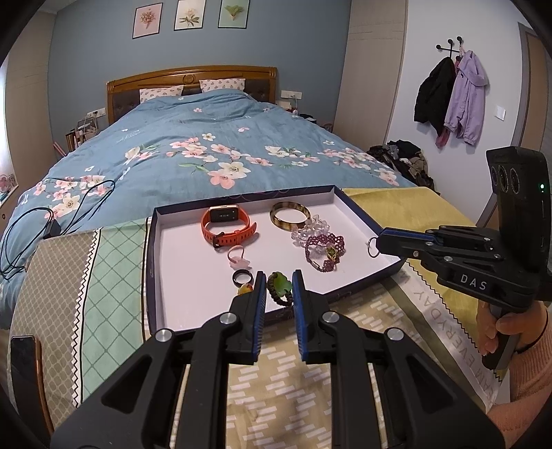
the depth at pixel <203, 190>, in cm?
Its depth is about 47.6 centimetres.
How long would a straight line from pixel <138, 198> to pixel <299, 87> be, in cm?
Just about 233.0 centimetres.
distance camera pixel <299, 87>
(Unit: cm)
Depth: 209.7 centimetres.
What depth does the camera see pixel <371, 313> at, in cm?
Pixel <371, 313> sits about 20.4 centimetres away.
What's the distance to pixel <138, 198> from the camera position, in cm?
41.3 centimetres or so.
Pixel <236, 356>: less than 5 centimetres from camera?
No
